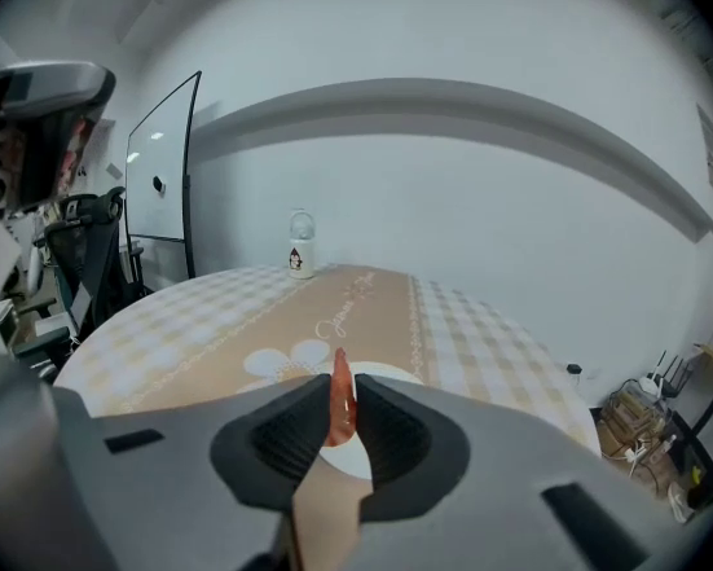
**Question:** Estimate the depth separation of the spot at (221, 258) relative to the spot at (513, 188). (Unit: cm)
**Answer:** 55.0 centimeters.

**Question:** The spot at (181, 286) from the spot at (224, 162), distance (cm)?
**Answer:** 97.4 centimeters.

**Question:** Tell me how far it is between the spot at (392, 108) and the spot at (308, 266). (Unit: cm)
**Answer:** 74.6 centimeters.

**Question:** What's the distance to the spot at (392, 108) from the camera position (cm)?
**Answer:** 64.2 centimeters.

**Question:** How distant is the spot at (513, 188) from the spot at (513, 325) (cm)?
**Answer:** 54.7 centimeters.

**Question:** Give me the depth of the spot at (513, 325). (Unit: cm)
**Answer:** 42.6 centimeters.

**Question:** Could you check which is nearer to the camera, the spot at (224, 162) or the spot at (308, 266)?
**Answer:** The spot at (308, 266).

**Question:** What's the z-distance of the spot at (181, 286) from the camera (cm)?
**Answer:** 45.9 centimeters.

